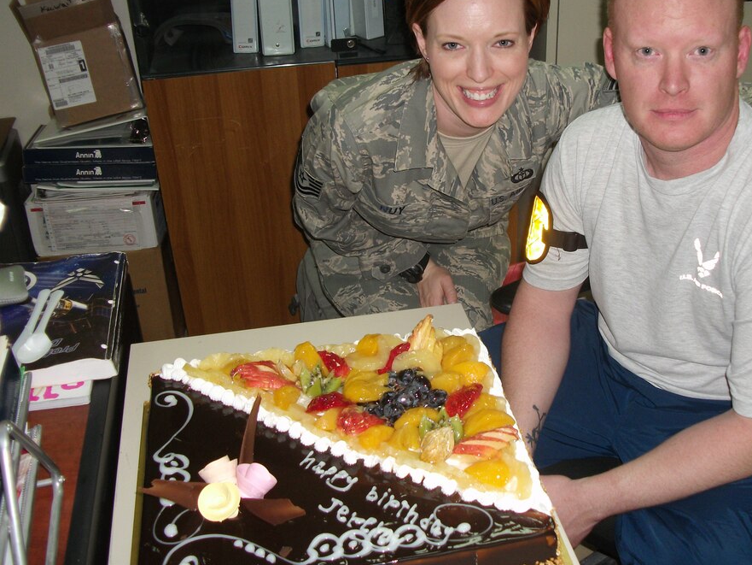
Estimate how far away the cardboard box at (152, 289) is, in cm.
256.2
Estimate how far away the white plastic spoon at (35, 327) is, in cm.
122.0
